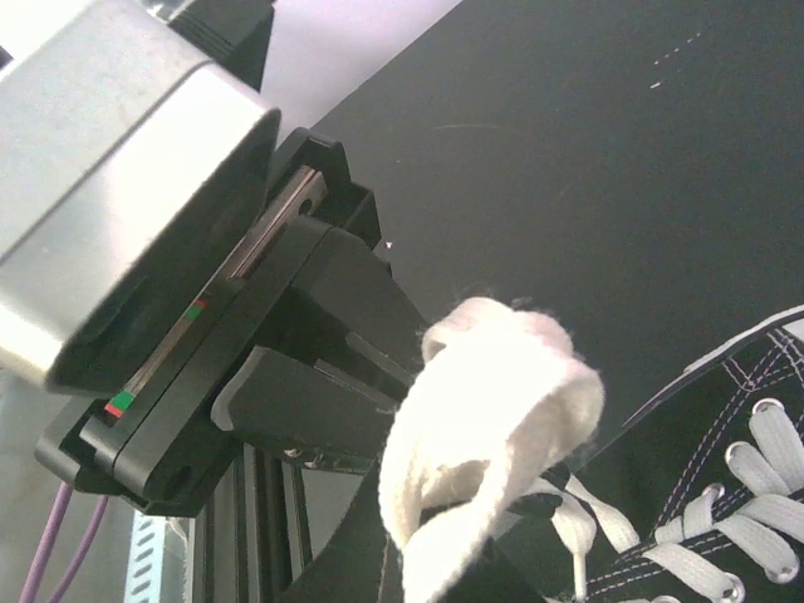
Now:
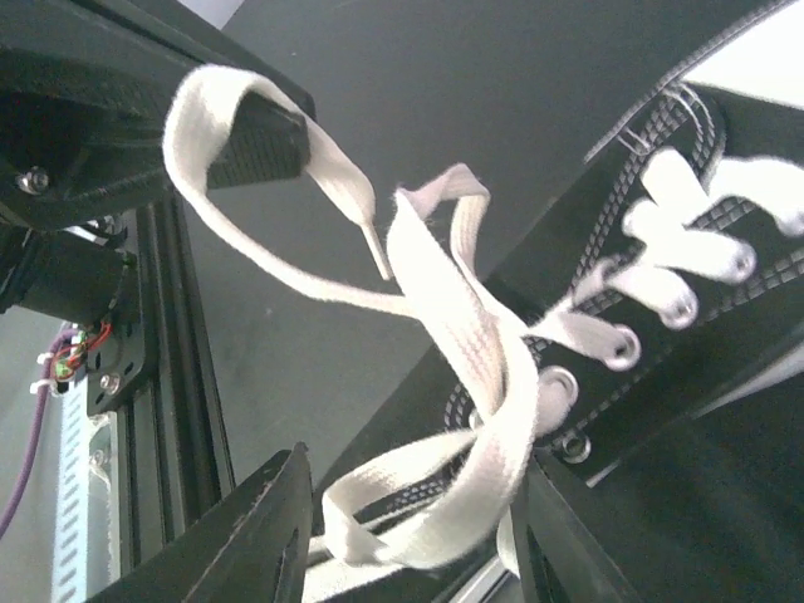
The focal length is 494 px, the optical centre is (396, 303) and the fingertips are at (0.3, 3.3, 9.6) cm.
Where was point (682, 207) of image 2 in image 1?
[789, 472]
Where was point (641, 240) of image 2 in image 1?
[748, 488]
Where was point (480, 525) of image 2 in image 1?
out of view
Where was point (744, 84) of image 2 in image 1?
out of view
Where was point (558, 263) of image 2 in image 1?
[660, 466]
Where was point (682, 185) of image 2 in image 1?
[789, 448]
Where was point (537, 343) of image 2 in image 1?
[650, 566]
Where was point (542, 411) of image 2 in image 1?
out of view
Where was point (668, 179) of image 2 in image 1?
[775, 433]
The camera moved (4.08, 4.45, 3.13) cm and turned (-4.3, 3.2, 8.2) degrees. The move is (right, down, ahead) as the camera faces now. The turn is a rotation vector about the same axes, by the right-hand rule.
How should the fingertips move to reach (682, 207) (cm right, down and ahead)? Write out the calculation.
Match in image 1: (789, 472)
Lens distortion: small
With the camera's turn undone = (789, 472) rotated by (4.3, -3.2, -8.2) degrees = (756, 374)
Shift in y = 374 - 207 = 167 px
Pixels from centre = 374 - 303 = 71 px
Depth = (focal length × move down - pixels from centre × move ahead) / shift = (494 × 4.45 - 71 × 3.13) / 167 = (2198.3 - 222.23) / 167 = 1976.07 / 167 = 11.8 cm
Right of the camera = (x - centre x) × depth / focal length = (682 - 396) × 11.8 / 494 = 6.8 cm
Down from the camera = (y - centre y) × depth / focal length = (207 - 303) × 11.8 / 494 = -2.3 cm
Offset = (right, down, depth) - fingertips = (6.8, -2.3, 11.8) - (0.3, 3.3, 9.6) = (6.5, -5.6, 2.2) cm
If I closed now, would that point be between the fingertips? no
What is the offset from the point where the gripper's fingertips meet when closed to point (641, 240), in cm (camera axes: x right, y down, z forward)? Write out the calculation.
Match in image 1: (748, 488)
Lens distortion: small
With the camera's turn undone = (748, 488) rotated by (4.3, -3.2, -8.2) degrees = (720, 394)
Shift in y = 394 - 240 = 154 px
Pixels from centre = 394 - 303 = 91 px
Depth = (focal length × move down - pixels from centre × move ahead) / shift = (494 × 4.45 - 91 × 3.13) / 154 = (2198.3 - 284.83) / 154 = 1913.47 / 154 = 12.4 cm
Right of the camera = (x - centre x) × depth / focal length = (641 - 396) × 12.4 / 494 = 6.1 cm
Down from the camera = (y - centre y) × depth / focal length = (240 - 303) × 12.4 / 494 = -1.6 cm
Offset = (right, down, depth) - fingertips = (6.1, -1.6, 12.4) - (0.3, 3.3, 9.6) = (5.8, -4.9, 2.8) cm
If I closed now, would that point be between the fingertips? no
